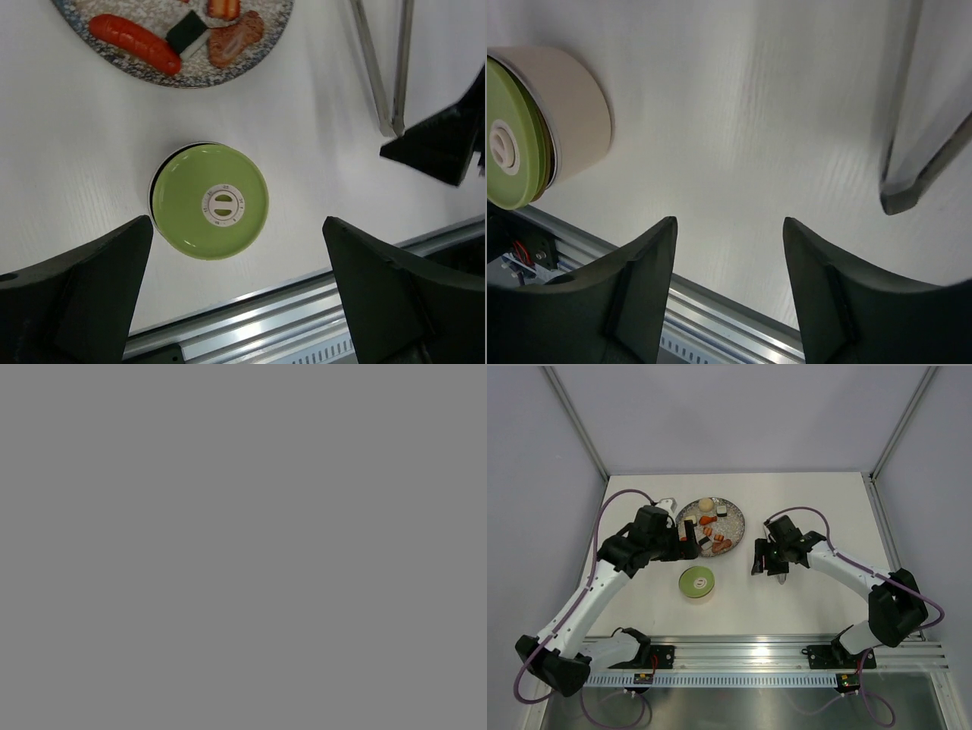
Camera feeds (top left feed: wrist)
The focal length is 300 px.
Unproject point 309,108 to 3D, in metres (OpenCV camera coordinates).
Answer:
(0.088, -0.100, 0.390)

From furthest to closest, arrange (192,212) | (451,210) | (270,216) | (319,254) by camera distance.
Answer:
(451,210) > (319,254) > (270,216) > (192,212)

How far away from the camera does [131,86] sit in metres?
0.327

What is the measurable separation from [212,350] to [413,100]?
45.8 cm

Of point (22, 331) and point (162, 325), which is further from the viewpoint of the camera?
point (162, 325)

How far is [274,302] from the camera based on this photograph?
1.355 feet

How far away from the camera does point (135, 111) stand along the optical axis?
13.06 inches

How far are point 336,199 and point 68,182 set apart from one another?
34.0cm

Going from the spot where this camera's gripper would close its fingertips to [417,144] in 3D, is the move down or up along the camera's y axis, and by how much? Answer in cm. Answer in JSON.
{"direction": "up", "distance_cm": 5.7}

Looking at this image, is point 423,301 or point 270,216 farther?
point 270,216

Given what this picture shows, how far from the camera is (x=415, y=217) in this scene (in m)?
0.465

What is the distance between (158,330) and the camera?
1.232 feet

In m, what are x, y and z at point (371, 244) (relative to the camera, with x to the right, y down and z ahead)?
(0.045, 0.021, 0.103)

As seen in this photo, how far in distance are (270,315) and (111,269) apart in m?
0.359

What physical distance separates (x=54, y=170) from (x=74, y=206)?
0.146 ft

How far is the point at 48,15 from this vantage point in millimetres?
298

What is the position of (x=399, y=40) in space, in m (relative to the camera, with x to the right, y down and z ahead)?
(0.216, -0.201, 0.405)

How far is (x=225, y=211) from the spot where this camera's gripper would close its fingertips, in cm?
14.9

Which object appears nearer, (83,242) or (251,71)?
(83,242)

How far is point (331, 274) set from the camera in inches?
17.18

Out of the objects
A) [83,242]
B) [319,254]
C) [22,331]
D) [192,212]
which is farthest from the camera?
[319,254]

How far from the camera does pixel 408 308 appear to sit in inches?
3.00

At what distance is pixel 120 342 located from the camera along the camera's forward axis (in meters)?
0.109

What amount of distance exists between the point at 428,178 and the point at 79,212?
1.625ft

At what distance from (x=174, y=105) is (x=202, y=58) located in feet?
0.206

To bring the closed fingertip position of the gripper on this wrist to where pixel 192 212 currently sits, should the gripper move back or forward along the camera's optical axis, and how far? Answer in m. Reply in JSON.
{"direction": "forward", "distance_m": 0.145}

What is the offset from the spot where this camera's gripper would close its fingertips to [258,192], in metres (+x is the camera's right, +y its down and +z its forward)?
(0.017, -0.012, 0.154)
